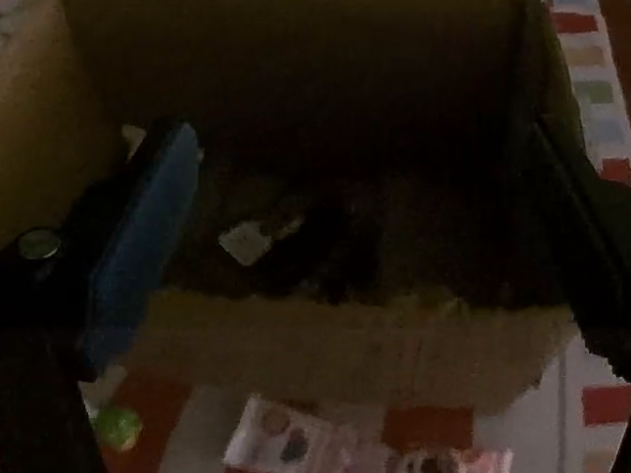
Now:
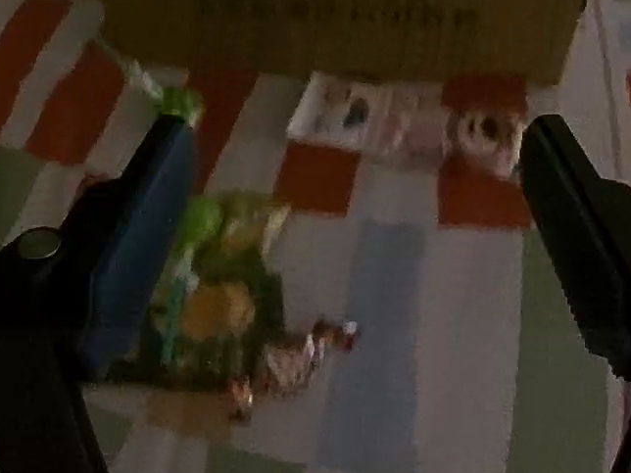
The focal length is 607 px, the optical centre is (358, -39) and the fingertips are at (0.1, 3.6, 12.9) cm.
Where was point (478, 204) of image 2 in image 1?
out of view
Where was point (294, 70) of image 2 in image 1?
[231, 381]
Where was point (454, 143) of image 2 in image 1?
out of view
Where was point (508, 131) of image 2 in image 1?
[449, 470]
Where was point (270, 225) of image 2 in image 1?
out of view
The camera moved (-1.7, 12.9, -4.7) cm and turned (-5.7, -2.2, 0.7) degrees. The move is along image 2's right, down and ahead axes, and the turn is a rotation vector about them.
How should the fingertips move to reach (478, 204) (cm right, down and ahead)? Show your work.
Same point in image 1: out of view, so can't triangulate
Estimated depth ≈ 24.7 cm
Right of the camera ≈ 5.2 cm
Down from the camera ≈ 10.7 cm
From the fingertips = (right, down, depth) − fingertips = (5.2, 10.7, 24.7) − (0.1, 3.6, 12.9) = (5.1, 7.1, 11.8) cm
Is that point where the fingertips would close? no
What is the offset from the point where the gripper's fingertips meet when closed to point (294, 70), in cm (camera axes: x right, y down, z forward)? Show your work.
Same point in image 1: (231, 381)
Lens distortion: too large to triangulate
Estimated depth ≈ 30.2 cm
Right of the camera = (x − centre x) × depth / focal length = (294 − 358) × 30.2 / 607 = -3.2 cm
Down from the camera = (y − centre y) × depth / focal length = (70 − (-39)) × 30.2 / 607 = 5.4 cm
From the fingertips = (right, down, depth) − fingertips = (-3.2, 5.4, 30.2) − (0.1, 3.6, 12.9) = (-3.3, 1.8, 17.3) cm
Is that point where the fingertips would close? no
